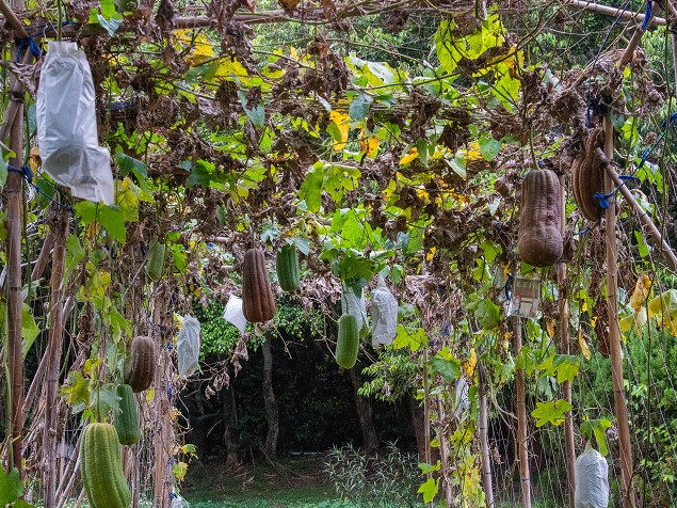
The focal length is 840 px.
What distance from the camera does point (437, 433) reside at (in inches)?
226

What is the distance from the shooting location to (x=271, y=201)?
3897mm

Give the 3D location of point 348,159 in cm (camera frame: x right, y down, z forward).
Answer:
(4, -46, 416)

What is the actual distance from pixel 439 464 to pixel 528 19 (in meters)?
3.35

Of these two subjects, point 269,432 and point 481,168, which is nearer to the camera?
point 481,168

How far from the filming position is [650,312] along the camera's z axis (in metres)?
3.40

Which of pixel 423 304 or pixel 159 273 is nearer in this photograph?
pixel 159 273

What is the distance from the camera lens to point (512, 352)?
4963 millimetres

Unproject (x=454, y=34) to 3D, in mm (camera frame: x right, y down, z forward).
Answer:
(377, -713, 2803)

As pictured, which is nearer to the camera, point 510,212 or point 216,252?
point 510,212

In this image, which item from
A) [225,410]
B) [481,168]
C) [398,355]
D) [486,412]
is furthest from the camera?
[225,410]

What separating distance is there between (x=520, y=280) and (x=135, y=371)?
1.67 metres

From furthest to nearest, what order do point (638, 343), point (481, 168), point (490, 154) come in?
point (638, 343)
point (481, 168)
point (490, 154)

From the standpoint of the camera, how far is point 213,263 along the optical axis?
525cm

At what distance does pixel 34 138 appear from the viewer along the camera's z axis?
2.98 metres

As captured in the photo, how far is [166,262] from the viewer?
12.2 ft

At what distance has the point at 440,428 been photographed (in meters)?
5.59

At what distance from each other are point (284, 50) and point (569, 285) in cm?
152

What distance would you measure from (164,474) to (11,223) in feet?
12.7

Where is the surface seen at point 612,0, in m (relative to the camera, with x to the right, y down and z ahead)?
(2.85, -2.64, 9.09)

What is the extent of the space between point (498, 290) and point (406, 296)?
144cm

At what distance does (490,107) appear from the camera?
324 centimetres

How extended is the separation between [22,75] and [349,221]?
7.43ft
